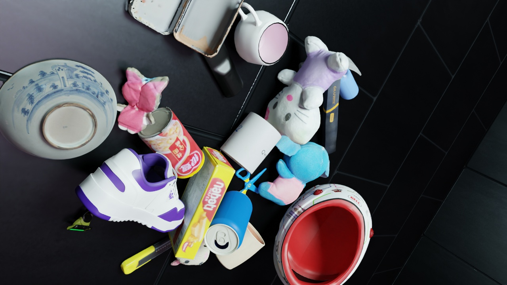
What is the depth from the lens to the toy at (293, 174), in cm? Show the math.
Edges: (310, 141), (282, 205)
Physical span across the line of sight ≈ 17.0 cm
Span in the image = √((310 - 282)² + (205 - 141)²) = 70 px
Focal length ≈ 360 px
Depth = focal length · physical span / span in the image = 360 · 17.0 / 70 = 87.4 cm
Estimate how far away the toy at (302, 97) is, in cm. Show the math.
Edges: (326, 45), (279, 133)
Physical span across the line of sight ≈ 20.3 cm
Span in the image = √((326 - 279)² + (133 - 45)²) = 100 px
Depth = focal length · physical span / span in the image = 360 · 20.3 / 100 = 73.1 cm
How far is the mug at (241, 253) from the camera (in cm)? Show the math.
Edges: (223, 266), (258, 232)
Physical span across the line of sight ≈ 11.7 cm
Span in the image = √((258 - 223)² + (266 - 232)²) = 49 px
Depth = focal length · physical span / span in the image = 360 · 11.7 / 49 = 86.0 cm
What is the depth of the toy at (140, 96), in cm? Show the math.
Edges: (146, 77), (131, 134)
Physical span across the line of sight ≈ 9.0 cm
Span in the image = √((146 - 131)² + (134 - 77)²) = 59 px
Depth = focal length · physical span / span in the image = 360 · 9.0 / 59 = 54.9 cm
